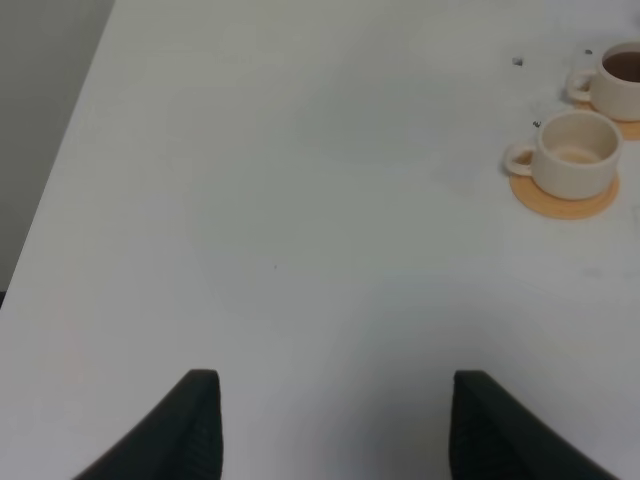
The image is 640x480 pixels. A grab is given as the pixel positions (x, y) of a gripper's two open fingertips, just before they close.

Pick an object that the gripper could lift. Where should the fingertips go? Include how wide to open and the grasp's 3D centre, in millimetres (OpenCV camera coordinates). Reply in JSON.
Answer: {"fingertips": [[529, 130], [595, 222]], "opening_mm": 87, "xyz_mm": [154, -46, 401]}

